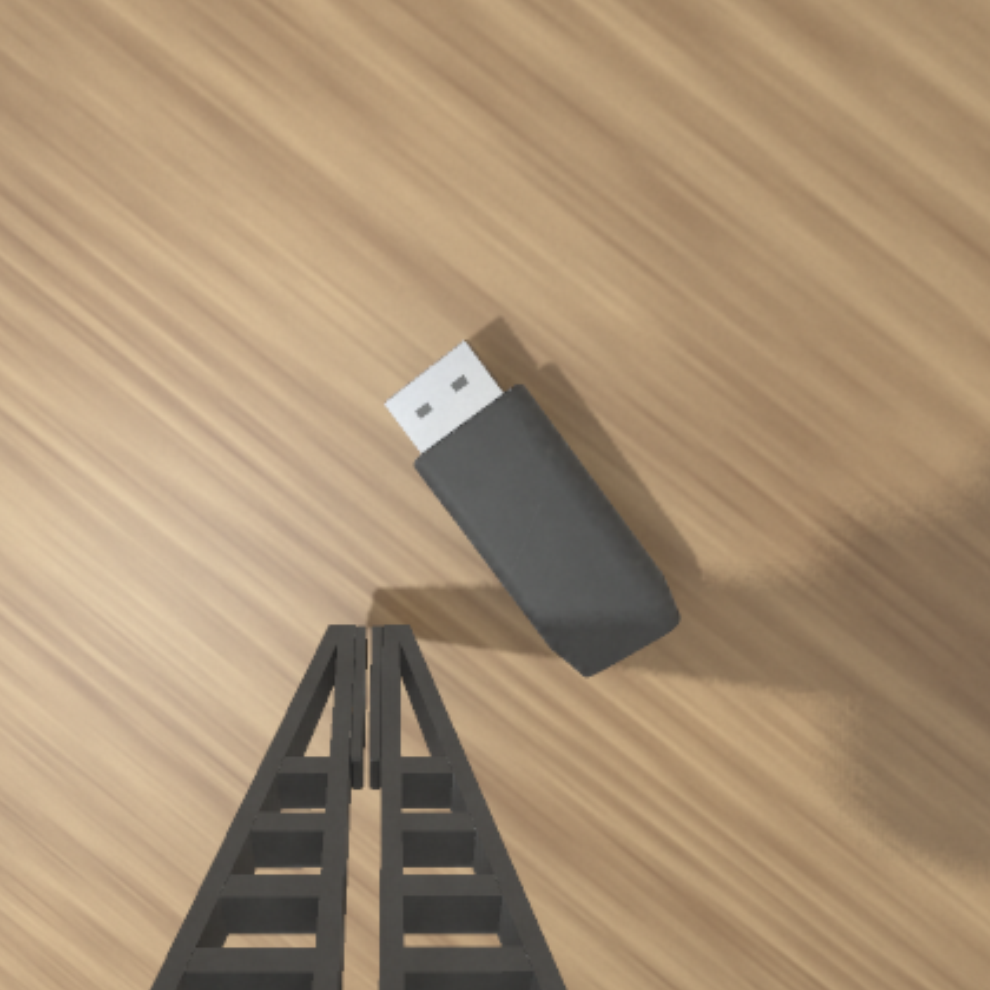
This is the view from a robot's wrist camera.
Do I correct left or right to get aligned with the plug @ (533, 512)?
That's right.

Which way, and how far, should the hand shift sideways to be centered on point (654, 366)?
3.8 cm to the right, roughly.

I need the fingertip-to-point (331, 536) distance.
It measures 1.7 cm.

